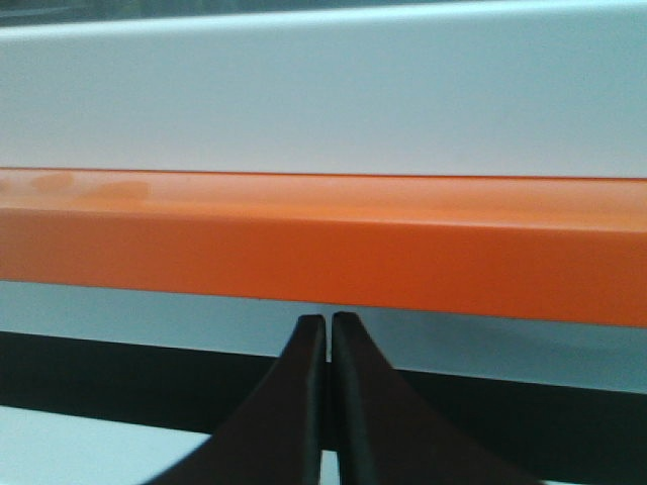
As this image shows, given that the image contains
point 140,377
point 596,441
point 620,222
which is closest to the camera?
point 620,222

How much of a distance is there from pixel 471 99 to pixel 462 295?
0.138 feet

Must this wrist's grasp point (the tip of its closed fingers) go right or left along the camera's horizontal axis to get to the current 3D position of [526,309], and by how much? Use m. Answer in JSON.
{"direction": "right", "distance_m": 0.042}

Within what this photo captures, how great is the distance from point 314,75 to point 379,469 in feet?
0.270

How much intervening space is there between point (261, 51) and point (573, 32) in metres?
0.064

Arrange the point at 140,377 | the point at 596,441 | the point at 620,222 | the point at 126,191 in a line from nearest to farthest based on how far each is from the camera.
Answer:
the point at 620,222
the point at 126,191
the point at 596,441
the point at 140,377

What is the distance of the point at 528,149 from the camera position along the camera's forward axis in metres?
0.111

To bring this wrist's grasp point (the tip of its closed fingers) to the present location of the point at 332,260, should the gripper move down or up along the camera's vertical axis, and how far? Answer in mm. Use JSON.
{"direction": "up", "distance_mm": 23}

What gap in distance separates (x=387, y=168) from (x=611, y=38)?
51 mm

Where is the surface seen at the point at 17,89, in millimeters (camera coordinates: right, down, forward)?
(-80, -36, 131)

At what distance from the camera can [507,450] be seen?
0.568ft

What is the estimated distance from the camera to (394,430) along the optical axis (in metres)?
0.071

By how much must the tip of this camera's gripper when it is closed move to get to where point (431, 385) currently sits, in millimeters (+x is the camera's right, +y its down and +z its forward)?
(36, 24, 48)

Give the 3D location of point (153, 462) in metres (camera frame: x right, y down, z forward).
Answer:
(-0.060, 0.083, 0.175)

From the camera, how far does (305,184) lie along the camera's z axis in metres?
0.120

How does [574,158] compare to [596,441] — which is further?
[596,441]

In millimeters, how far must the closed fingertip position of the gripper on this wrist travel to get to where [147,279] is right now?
46

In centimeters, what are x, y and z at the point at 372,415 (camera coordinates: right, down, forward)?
(0.7, 2.9, 7.5)

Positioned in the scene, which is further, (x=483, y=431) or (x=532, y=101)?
(x=483, y=431)

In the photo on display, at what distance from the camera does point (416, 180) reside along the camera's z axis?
11.9 cm

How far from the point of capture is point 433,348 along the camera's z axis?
0.162 meters

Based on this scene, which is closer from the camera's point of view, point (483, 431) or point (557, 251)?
point (557, 251)

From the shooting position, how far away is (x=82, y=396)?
0.198m

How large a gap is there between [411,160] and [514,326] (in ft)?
0.228

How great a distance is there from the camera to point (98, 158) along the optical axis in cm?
13.6

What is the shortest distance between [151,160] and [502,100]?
8.8 centimetres

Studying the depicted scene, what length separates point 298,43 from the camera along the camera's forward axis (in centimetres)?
11.0
